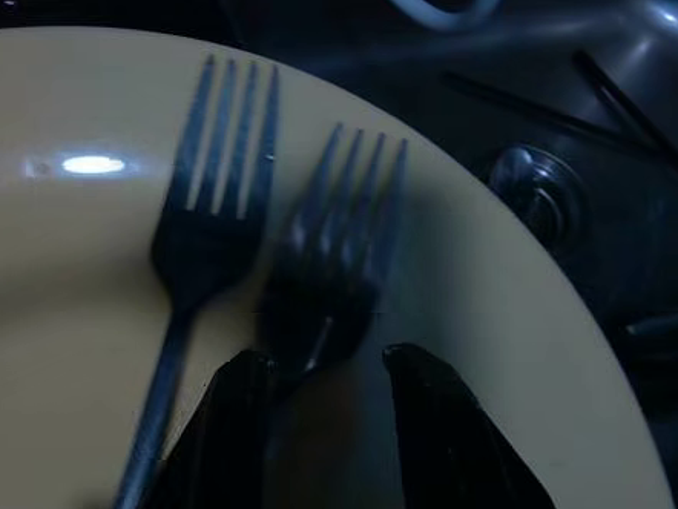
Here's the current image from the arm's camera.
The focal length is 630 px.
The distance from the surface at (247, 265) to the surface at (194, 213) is 0.017 meters.
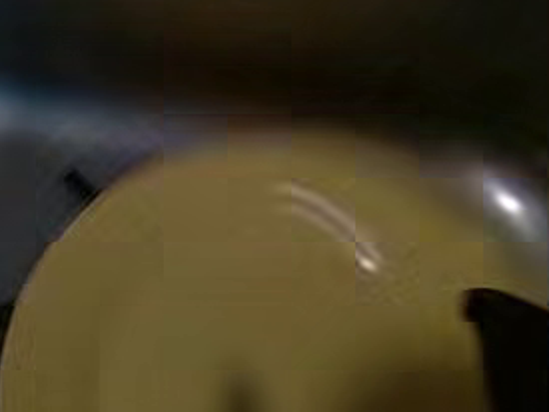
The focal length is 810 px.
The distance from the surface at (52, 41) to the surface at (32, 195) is 0.068 meters.
